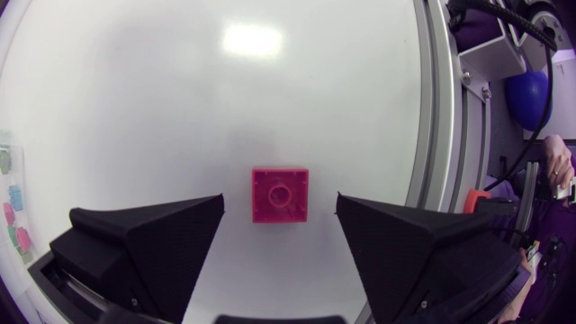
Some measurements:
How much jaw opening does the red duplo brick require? 3.2cm
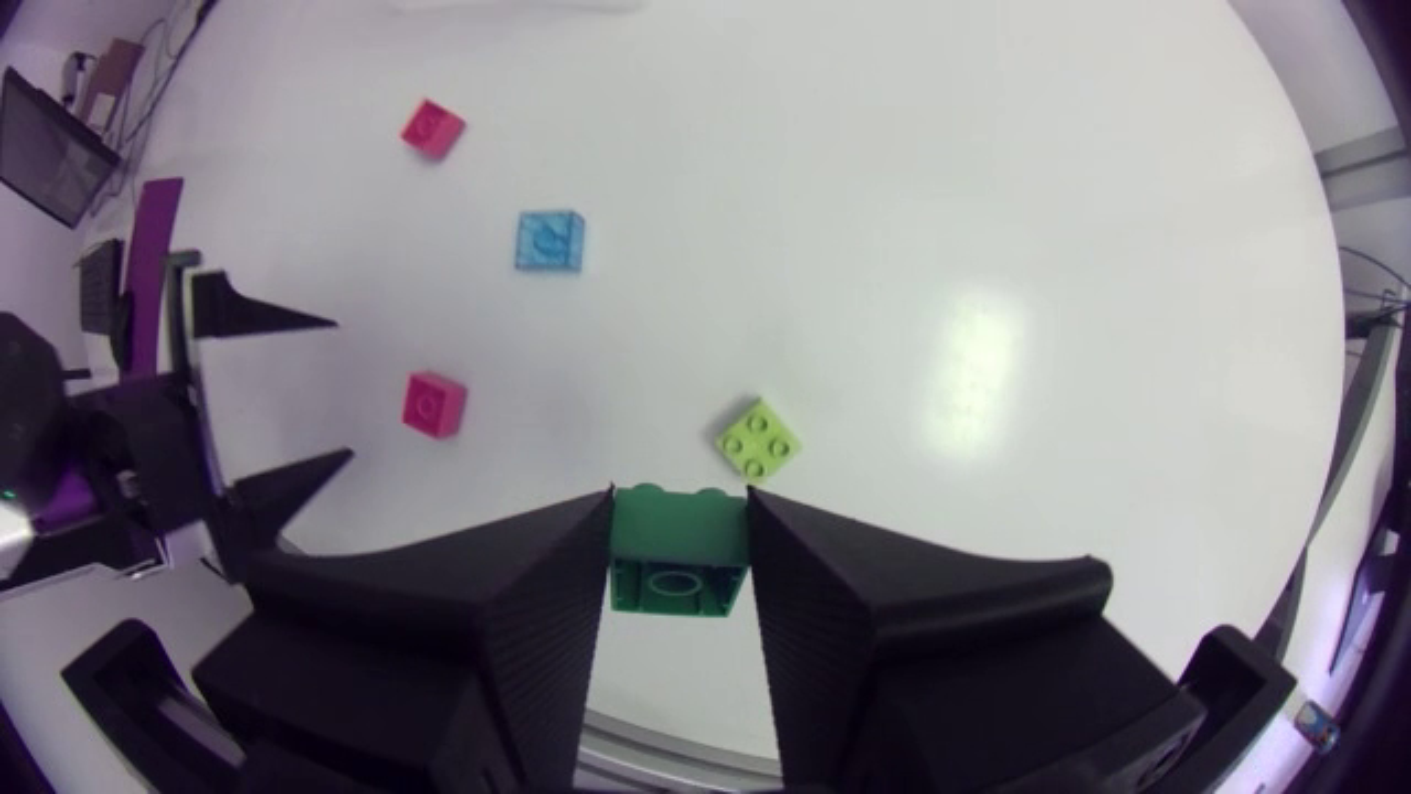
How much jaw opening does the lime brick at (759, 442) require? 3.3cm
